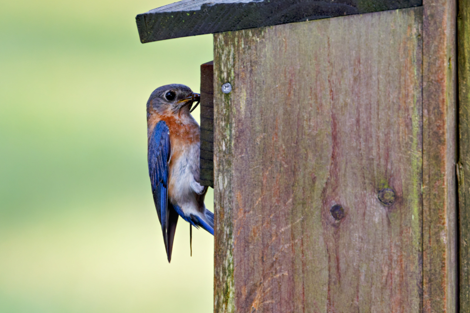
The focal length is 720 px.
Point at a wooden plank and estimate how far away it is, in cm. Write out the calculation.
Position in the image: (207, 125)
Opposite edges: (206, 185), (207, 62)
Apparent span = sqrt((207 - 206)**2 + (185 - 62)**2) = 123 px
True span ~ 7.9 cm
Depth = focal length * true span / apparent span = 720 * 7.9 / 123 = 46.2 cm
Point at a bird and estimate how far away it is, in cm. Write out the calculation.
Position in the image: (175, 161)
Opposite edges: (168, 85), (170, 261)
Apparent span = sqrt((170 - 168)**2 + (261 - 85)**2) = 176 px
True span ~ 13.8 cm
Depth = focal length * true span / apparent span = 720 * 13.8 / 176 = 56.5 cm
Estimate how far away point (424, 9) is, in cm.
38.1
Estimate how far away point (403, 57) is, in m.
0.39
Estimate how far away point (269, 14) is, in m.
0.41
